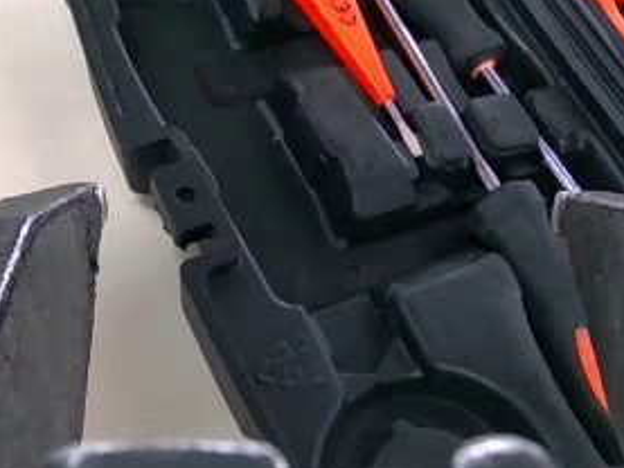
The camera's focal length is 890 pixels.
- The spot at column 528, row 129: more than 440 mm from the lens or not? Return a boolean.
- false
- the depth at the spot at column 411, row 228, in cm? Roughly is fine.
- Somewhere near 24 cm.
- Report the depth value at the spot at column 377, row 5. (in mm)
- It's 271 mm away.
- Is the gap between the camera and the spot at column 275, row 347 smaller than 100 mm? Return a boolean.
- false
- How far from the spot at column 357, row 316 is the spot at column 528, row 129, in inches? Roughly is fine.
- It's about 3 in.
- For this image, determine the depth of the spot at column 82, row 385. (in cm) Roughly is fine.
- It's roughly 9 cm from the lens.
